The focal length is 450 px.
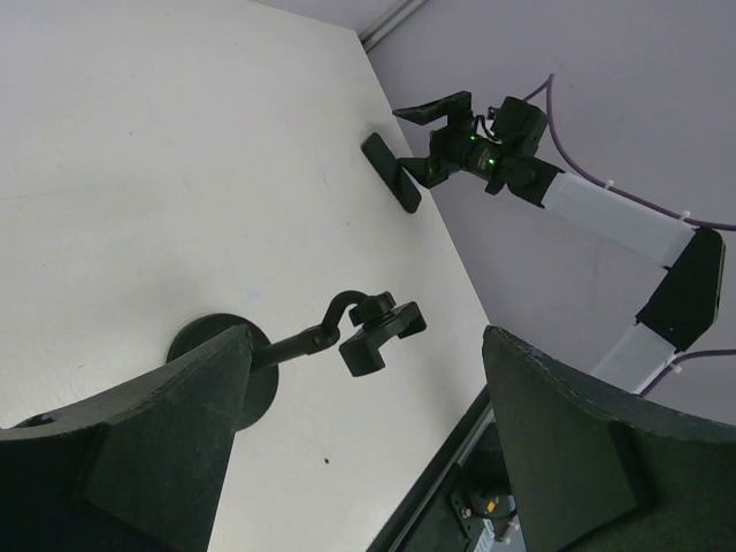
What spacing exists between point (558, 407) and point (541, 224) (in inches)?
31.74

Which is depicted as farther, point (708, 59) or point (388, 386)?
point (708, 59)

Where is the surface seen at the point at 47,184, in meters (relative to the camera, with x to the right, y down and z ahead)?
(-0.265, -0.081, 0.366)

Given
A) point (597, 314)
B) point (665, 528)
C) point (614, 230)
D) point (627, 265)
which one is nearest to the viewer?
point (665, 528)

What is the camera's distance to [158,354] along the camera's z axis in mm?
390

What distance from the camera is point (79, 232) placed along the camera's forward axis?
0.373m

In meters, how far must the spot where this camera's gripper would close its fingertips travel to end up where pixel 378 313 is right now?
0.147

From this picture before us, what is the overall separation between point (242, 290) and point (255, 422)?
0.135 m

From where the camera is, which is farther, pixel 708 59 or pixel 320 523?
pixel 708 59

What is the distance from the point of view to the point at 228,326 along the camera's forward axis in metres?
0.439

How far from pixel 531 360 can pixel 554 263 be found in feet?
2.604

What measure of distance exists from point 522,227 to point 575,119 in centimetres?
20.5

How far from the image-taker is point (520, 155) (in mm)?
632

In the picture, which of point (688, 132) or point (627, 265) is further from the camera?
point (627, 265)

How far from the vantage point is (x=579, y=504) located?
0.262 feet

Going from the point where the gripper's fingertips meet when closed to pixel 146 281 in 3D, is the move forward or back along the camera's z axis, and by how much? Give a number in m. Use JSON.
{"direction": "forward", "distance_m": 0.253}

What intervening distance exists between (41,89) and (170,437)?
1.416ft

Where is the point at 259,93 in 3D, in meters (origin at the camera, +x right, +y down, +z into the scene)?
(-0.147, -0.250, 0.593)

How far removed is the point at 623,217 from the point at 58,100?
0.609 m

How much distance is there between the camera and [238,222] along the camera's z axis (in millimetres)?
501

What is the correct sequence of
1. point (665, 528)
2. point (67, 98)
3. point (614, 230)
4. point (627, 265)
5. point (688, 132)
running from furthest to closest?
point (627, 265)
point (688, 132)
point (614, 230)
point (67, 98)
point (665, 528)

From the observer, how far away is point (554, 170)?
59.8 centimetres

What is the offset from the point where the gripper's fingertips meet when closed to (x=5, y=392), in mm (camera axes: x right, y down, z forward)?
(-248, 58, 155)

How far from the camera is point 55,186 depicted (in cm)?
37.0

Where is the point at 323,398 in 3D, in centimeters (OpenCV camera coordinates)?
(-5.3, 13.0, 51.1)

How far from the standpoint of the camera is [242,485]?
1.339 feet

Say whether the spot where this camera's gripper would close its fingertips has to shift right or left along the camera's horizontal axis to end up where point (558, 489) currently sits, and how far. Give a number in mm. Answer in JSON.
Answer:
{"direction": "right", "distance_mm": 39}
